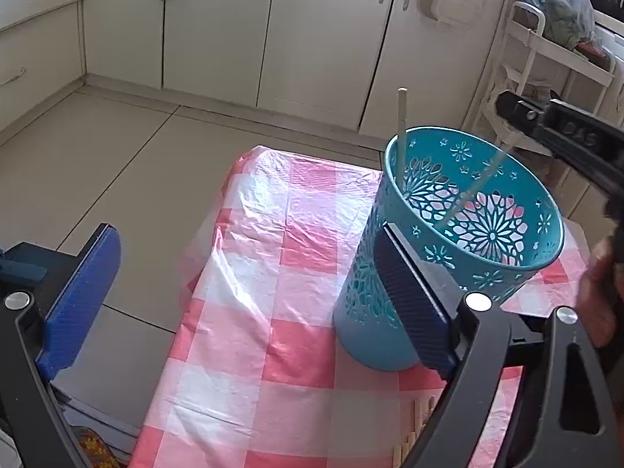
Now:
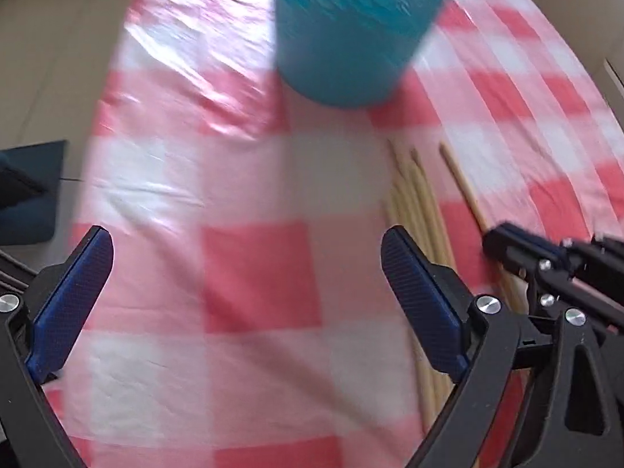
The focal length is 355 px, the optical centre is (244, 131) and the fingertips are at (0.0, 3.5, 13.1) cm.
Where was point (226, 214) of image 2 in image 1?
[267, 444]
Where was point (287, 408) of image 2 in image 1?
out of view
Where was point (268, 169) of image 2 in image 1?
[308, 414]
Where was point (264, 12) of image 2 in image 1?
[334, 262]
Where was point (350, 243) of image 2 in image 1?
out of view
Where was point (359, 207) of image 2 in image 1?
[372, 452]
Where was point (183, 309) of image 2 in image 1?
out of view
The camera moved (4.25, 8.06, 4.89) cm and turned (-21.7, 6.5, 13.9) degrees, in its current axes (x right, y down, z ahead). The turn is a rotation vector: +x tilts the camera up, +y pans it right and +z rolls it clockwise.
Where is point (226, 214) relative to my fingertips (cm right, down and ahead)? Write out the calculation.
Match in image 1: (267, 444)
Lens distortion: too large to triangulate
Depth by eye ≈ 18.0 cm
Right of the camera = (x − centre x) × depth / focal length = (226 − 244) × 18.0 / 355 = -0.9 cm
Down from the camera = (y − centre y) × depth / focal length = (214 − 131) × 18.0 / 355 = 4.2 cm
From the fingertips = (right, down, depth) − fingertips = (-0.9, 4.2, 18.0) − (0.0, 3.5, 13.1) = (-0.9, 0.7, 4.9) cm
Between the fingers? no
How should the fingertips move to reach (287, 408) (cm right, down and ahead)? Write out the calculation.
Match in image 1: out of view, so can't triangulate
Depth by eye ≈ 11.9 cm
Right of the camera ≈ 1.9 cm
Down from the camera ≈ 12.1 cm
From the fingertips = (right, down, depth) − fingertips = (1.9, 12.1, 11.9) − (0.0, 3.5, 13.1) = (1.9, 8.6, -1.2) cm
Between the fingers? no
